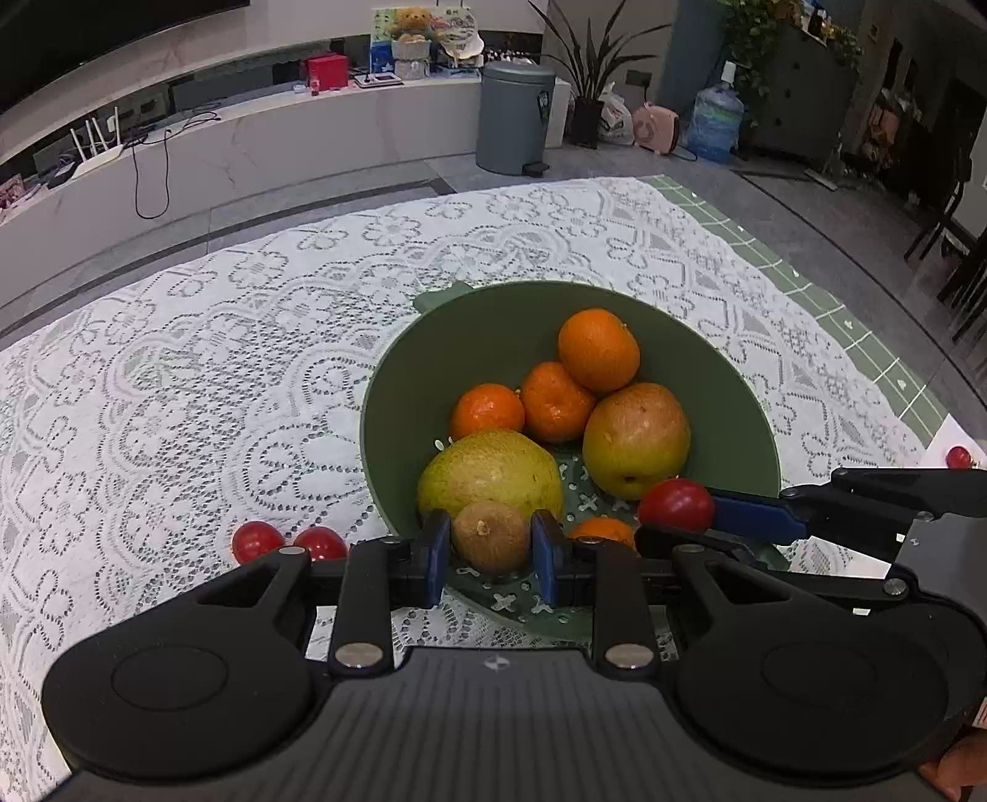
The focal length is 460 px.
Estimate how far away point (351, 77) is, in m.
1.32
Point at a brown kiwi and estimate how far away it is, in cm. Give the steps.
Pixel: (491, 535)
Edges: (491, 501), (491, 576)
Span in pixels = 576 - 501 = 75 px
Real span ≈ 2.5 cm
Depth = focal length × real span / span in pixels = 460 × 2.5 / 75 = 15.3 cm
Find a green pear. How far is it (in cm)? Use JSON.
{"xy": [491, 472], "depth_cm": 20.2}
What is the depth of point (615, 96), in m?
1.73
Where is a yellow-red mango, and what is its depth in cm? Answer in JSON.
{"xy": [636, 438], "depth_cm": 22.9}
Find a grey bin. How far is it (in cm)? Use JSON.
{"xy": [516, 118], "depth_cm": 133.3}
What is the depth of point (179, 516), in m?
0.23
